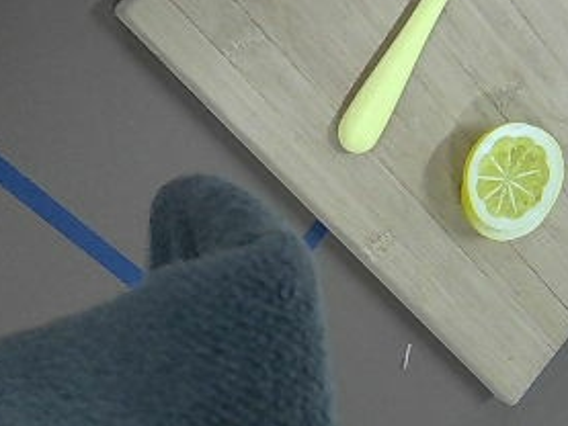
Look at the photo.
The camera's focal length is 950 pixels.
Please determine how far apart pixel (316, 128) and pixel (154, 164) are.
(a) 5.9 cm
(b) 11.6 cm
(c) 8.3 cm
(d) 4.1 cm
c
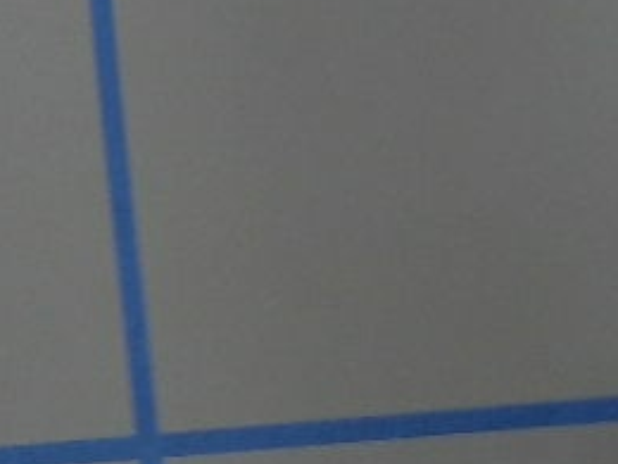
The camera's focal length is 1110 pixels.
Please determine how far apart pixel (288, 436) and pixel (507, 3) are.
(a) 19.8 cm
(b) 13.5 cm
a
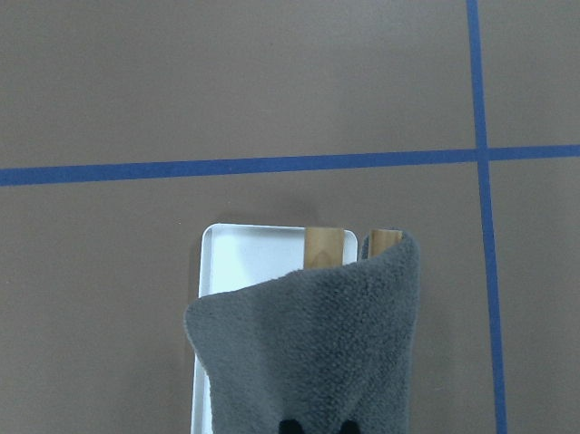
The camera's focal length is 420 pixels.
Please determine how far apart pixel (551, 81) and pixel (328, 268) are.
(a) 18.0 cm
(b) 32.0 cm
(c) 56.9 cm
b
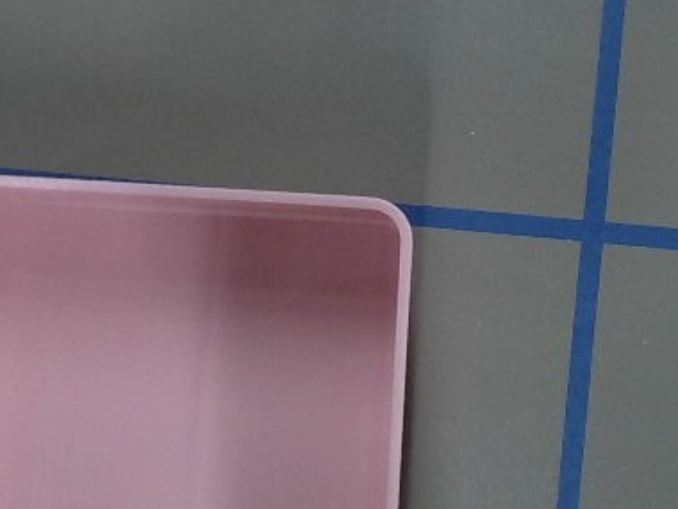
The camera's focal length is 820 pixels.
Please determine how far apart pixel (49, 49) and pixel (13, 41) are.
1.9 cm
